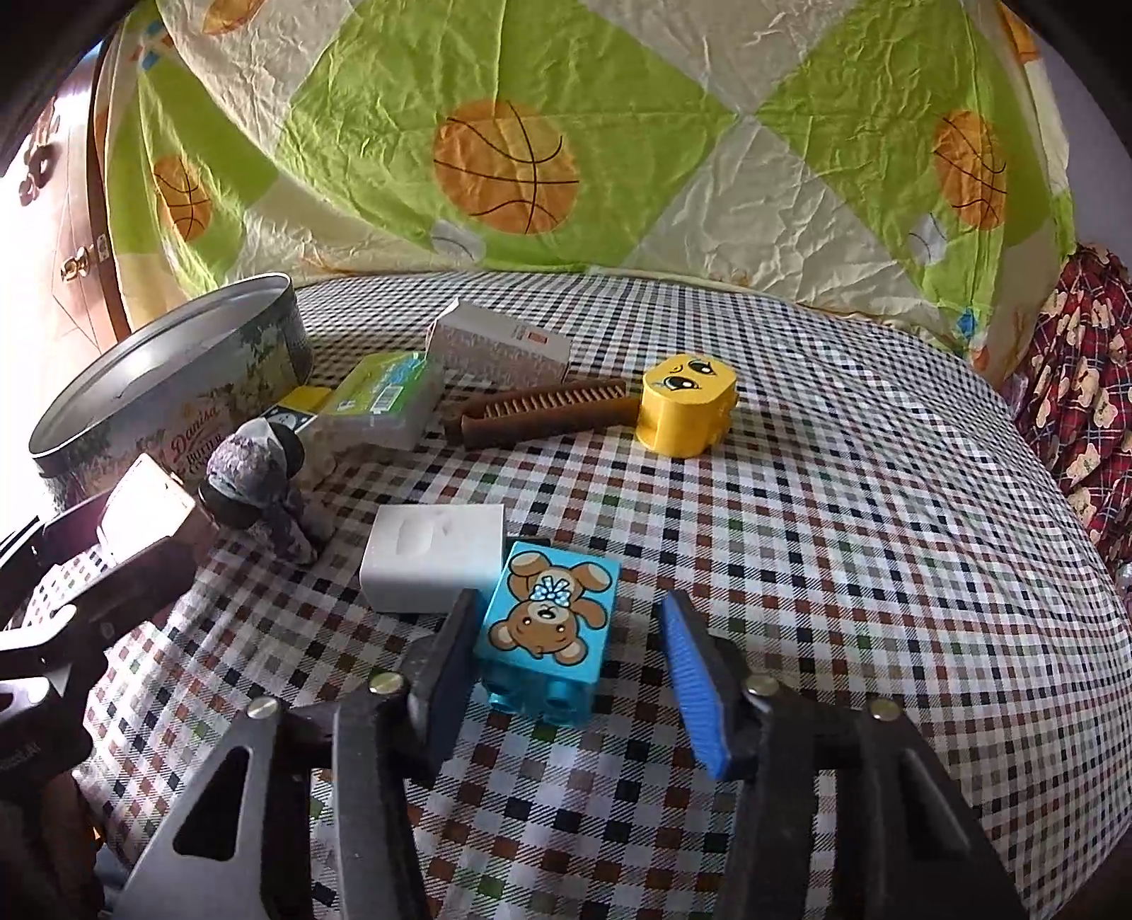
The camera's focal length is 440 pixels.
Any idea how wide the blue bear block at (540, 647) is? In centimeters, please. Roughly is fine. 3 centimeters, roughly.
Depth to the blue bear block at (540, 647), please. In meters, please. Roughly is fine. 0.10 meters from the camera.
